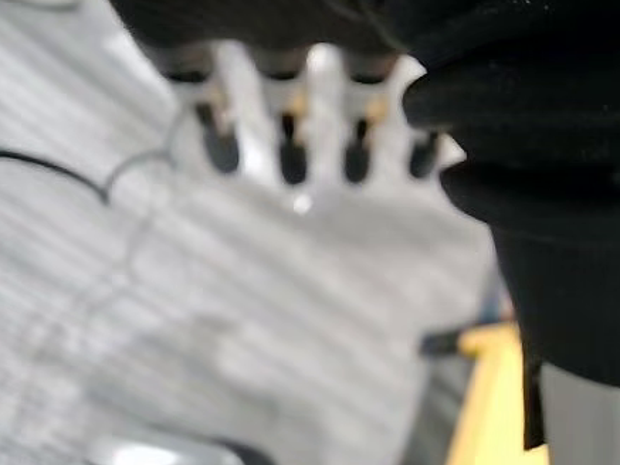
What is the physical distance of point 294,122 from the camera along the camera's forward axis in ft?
0.48

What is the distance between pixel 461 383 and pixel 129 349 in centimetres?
55.5

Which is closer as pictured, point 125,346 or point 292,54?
point 292,54

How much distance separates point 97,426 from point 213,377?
0.14 metres

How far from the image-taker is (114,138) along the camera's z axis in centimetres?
60.2

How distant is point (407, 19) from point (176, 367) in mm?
556

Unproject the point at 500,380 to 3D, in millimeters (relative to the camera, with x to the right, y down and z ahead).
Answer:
(246, 191, 542)

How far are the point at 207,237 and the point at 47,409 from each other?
0.937 ft

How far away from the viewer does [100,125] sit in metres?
0.60

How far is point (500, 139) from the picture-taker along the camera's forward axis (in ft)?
0.19

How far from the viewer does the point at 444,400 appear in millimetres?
718

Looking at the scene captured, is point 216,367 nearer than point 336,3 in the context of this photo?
No

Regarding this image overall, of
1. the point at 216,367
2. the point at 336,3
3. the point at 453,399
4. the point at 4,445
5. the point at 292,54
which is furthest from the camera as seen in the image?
the point at 453,399

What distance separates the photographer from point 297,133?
152mm

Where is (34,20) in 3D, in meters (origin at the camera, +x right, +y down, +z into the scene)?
(-0.370, -0.284, 0.601)

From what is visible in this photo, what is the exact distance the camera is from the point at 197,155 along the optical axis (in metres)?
0.66

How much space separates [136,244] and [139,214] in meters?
0.04

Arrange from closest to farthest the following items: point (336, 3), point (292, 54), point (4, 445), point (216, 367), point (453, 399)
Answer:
point (336, 3) → point (292, 54) → point (4, 445) → point (216, 367) → point (453, 399)

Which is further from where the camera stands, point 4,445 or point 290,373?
point 290,373

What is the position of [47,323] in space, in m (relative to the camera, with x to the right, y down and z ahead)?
(-0.308, 0.108, 0.499)

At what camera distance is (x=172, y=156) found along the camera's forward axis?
63.4 centimetres

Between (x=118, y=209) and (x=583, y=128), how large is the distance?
0.60 metres

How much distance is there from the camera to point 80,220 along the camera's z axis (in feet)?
1.80
